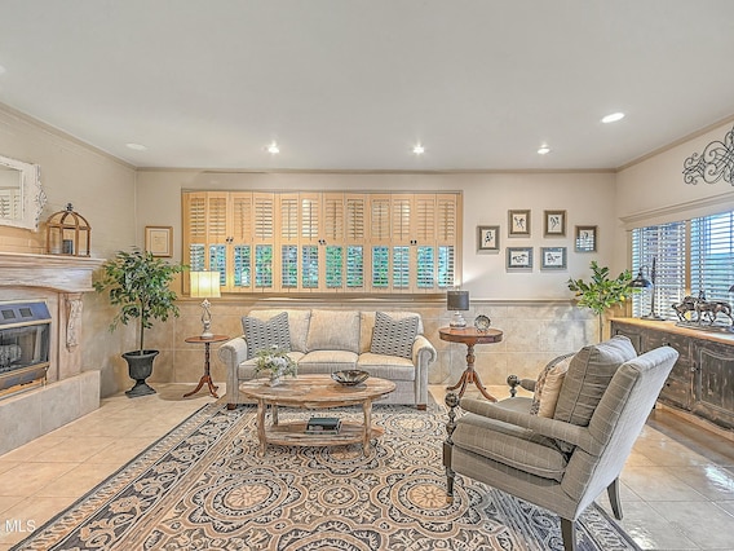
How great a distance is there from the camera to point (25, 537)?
7.08 ft

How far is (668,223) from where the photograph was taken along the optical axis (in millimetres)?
4092

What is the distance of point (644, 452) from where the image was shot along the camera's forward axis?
312 cm

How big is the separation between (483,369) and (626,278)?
2.00 m

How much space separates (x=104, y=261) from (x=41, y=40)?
94.1 inches

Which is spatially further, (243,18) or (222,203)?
(222,203)

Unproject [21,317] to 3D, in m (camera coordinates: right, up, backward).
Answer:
(-2.94, -0.36, -3.51)

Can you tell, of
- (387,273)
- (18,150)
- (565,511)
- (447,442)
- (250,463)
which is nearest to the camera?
(565,511)

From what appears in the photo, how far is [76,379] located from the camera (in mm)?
3963

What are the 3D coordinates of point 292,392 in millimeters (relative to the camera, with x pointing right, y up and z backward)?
(-577, -917, -3145)

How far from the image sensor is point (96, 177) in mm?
4571

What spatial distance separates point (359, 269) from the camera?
523cm

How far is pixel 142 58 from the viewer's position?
2591mm

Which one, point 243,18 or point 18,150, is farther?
point 18,150

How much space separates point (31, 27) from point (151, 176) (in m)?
3.15

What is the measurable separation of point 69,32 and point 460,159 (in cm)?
367

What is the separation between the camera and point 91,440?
11.2ft

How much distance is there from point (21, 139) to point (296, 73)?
2703mm

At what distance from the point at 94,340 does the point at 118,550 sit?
3.15 m

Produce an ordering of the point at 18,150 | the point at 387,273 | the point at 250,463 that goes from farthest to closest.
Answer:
1. the point at 387,273
2. the point at 18,150
3. the point at 250,463

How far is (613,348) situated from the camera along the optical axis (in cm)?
204

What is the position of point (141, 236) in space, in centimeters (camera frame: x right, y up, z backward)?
(-294, 52, -533)

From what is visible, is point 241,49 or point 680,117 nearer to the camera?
point 241,49
